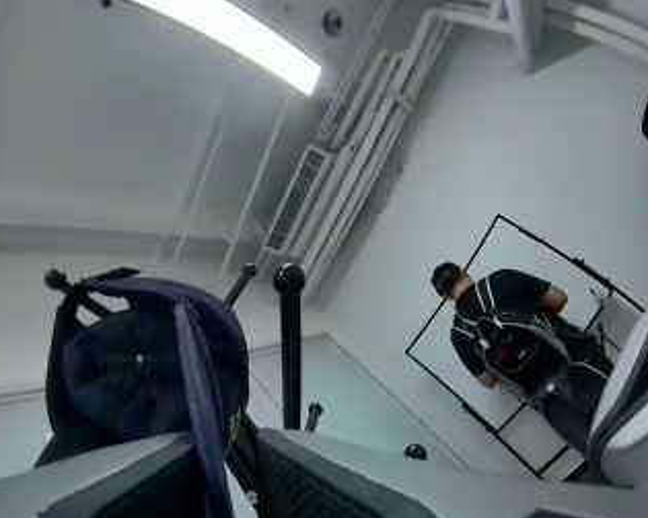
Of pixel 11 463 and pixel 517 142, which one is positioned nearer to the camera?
pixel 11 463

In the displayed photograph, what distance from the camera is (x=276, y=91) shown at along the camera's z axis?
210.3 centimetres

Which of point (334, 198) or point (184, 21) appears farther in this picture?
point (334, 198)

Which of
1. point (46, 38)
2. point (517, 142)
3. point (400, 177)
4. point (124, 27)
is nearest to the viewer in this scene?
point (46, 38)

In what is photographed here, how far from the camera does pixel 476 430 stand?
2.232m

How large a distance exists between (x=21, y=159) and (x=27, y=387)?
115.4 centimetres

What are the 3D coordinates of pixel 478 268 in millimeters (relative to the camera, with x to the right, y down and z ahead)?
(1154, 60, 2322)

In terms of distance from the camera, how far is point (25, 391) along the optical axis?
31.11 inches

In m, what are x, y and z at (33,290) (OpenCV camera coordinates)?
(-1.542, 0.158, 1.201)

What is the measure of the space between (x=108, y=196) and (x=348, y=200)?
182.5cm

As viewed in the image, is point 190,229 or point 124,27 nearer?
point 124,27

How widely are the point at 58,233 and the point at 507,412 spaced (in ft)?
10.822

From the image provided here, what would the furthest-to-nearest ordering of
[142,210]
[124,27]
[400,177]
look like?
[400,177]
[142,210]
[124,27]

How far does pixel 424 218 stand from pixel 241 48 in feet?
6.052

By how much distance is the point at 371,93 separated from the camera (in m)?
2.399

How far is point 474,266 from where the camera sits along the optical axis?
2337 millimetres

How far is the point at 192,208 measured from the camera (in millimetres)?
2052

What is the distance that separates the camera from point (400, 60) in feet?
7.529

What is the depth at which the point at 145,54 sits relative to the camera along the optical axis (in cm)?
131.3

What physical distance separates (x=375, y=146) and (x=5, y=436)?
9.453ft

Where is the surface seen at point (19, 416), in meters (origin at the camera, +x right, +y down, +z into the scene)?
(-1.097, 0.597, 0.711)

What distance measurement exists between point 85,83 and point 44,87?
0.693 feet

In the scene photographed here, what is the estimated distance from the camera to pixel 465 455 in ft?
7.282
